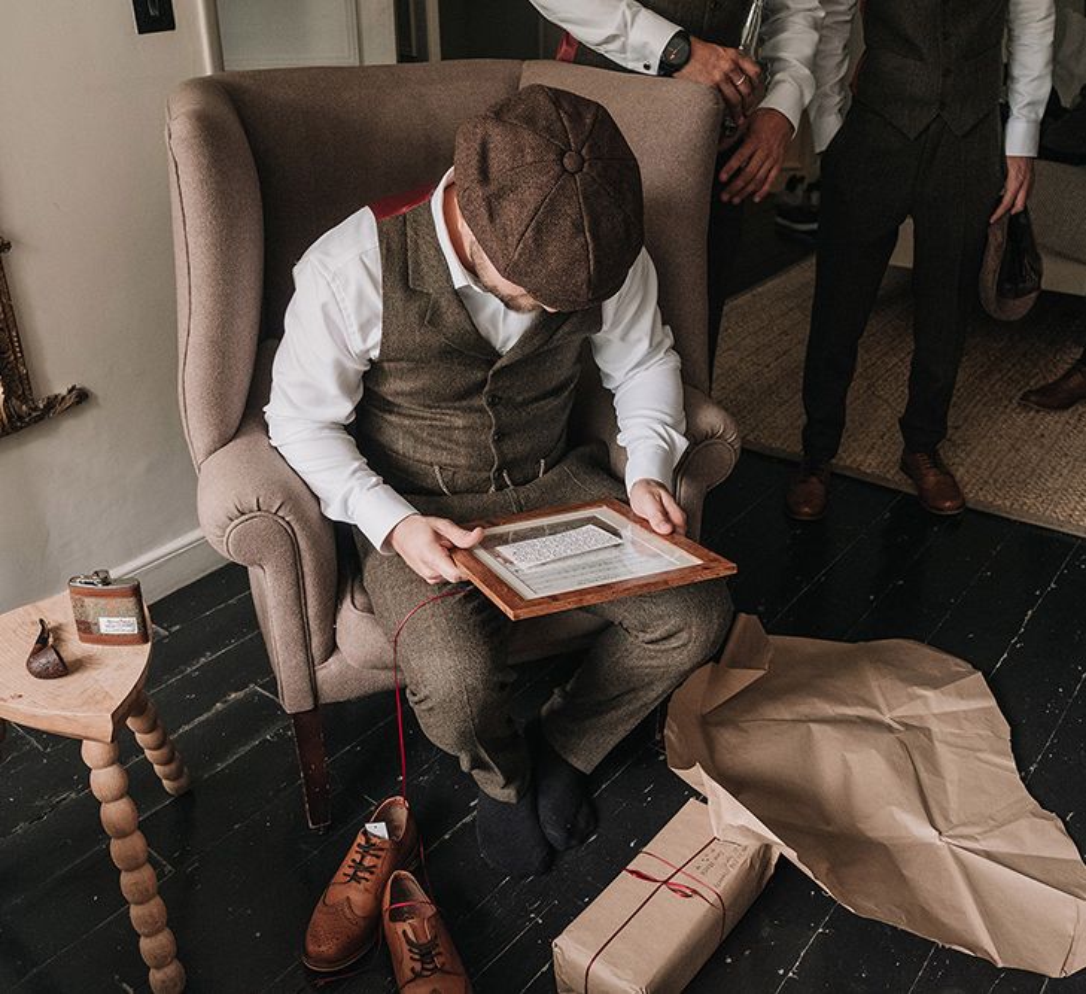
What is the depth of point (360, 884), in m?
1.371
